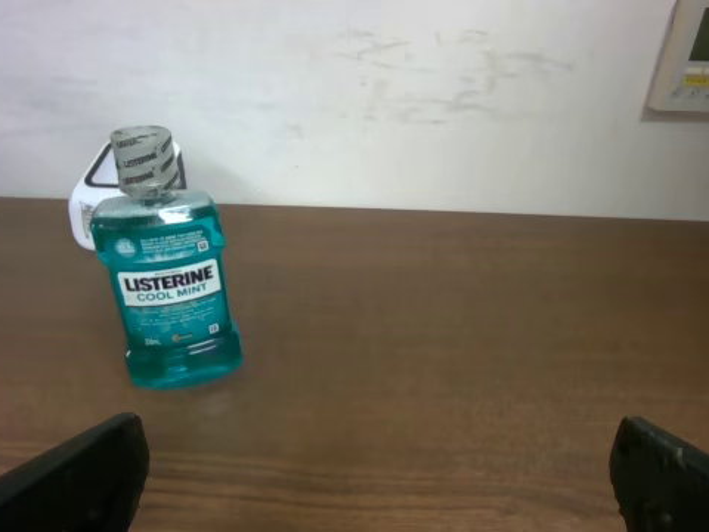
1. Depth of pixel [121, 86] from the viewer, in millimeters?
~572 mm
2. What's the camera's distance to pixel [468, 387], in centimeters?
~34.5 cm
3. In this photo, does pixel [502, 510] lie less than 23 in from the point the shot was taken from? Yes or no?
yes
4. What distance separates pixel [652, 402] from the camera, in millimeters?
~333 mm
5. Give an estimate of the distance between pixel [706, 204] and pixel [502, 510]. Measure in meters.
~0.564 m
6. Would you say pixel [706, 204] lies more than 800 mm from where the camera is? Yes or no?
no
